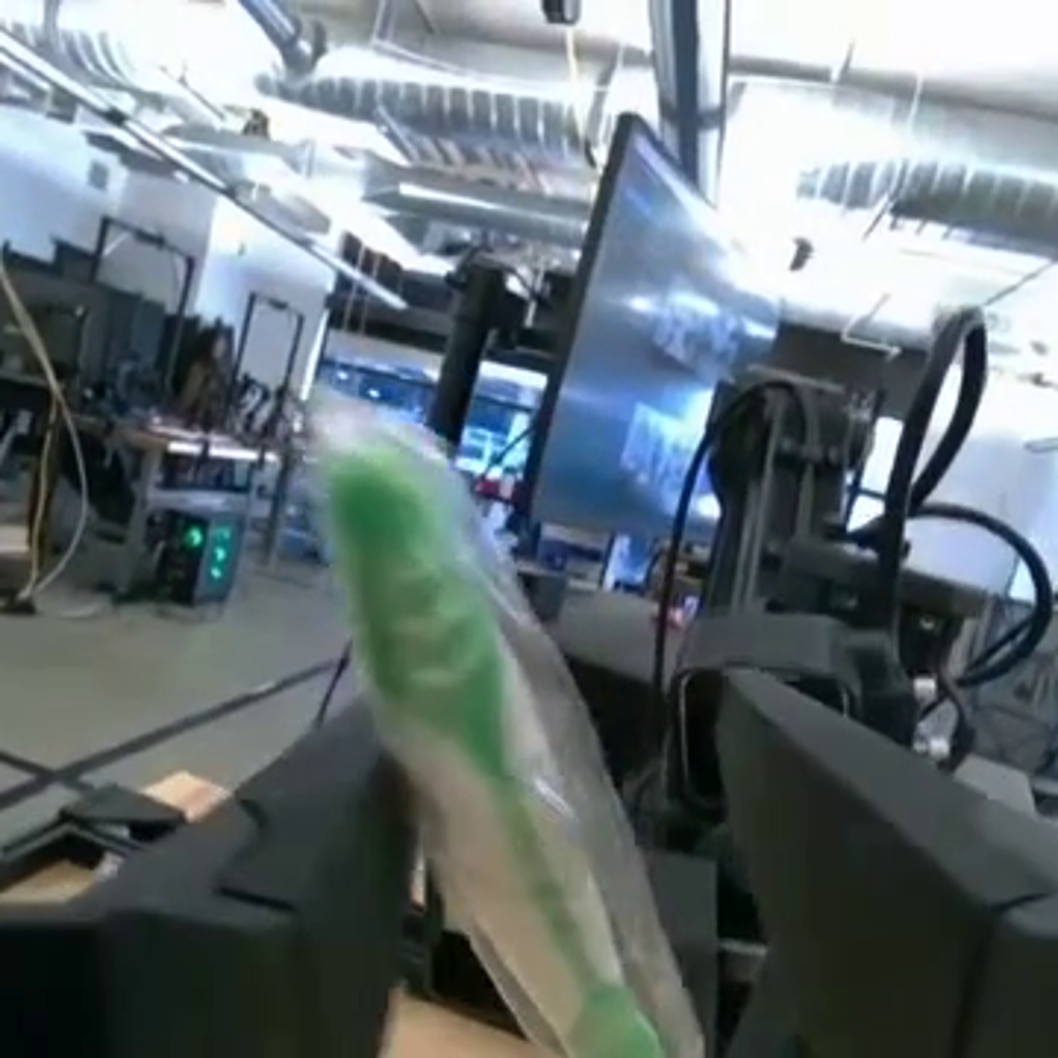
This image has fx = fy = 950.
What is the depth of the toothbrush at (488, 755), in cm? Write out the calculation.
Physical span ≈ 1.3 cm
Edge pixels: (413, 783), (543, 735)
Span in the image = √((543 - 413)² + (783 - 735)²) = 139 px
Distance = focal length · physical span / span in the image = 950 · 1.3 / 139 = 8.9 cm
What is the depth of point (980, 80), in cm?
347.8
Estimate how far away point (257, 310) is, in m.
5.475
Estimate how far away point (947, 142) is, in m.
3.656
